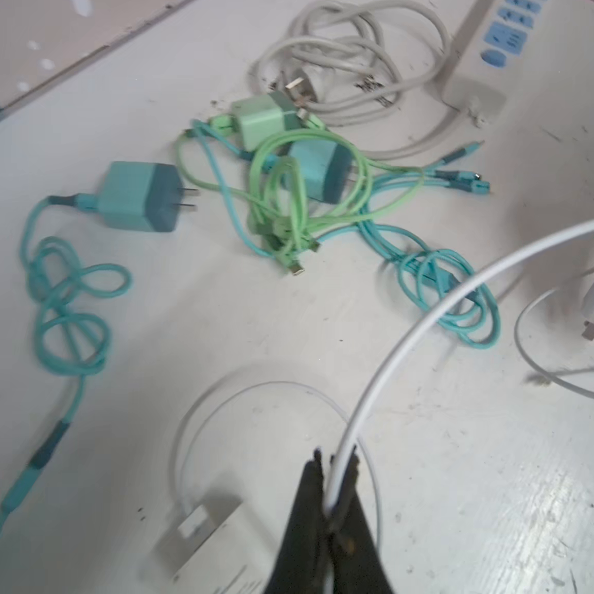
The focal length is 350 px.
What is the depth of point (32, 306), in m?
0.228
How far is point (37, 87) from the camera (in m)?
0.331
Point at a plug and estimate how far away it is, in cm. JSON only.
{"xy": [141, 193], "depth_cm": 23.4}
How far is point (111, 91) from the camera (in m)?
0.308
